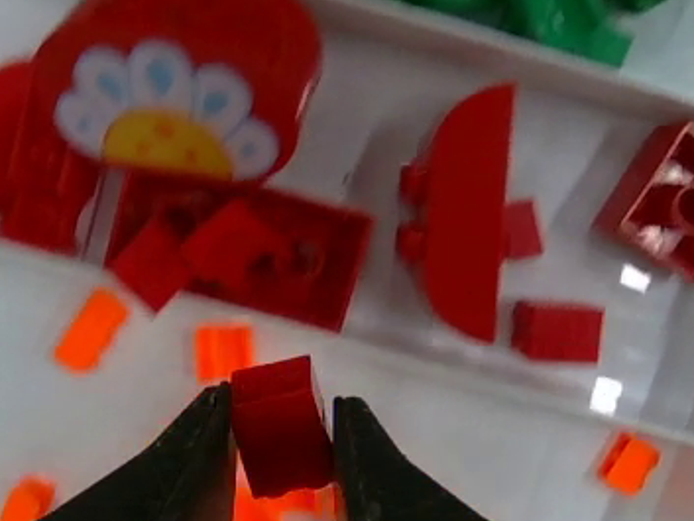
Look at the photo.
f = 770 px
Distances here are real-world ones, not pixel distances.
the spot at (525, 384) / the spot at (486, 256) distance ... 52 millimetres
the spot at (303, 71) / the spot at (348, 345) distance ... 77 millimetres
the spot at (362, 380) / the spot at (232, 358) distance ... 38 millimetres
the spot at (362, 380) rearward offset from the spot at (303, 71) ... 41 millimetres
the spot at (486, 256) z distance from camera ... 189 millimetres
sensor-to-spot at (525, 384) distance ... 221 millimetres
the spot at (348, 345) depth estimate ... 217 millimetres
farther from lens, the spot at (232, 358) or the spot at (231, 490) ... the spot at (232, 358)
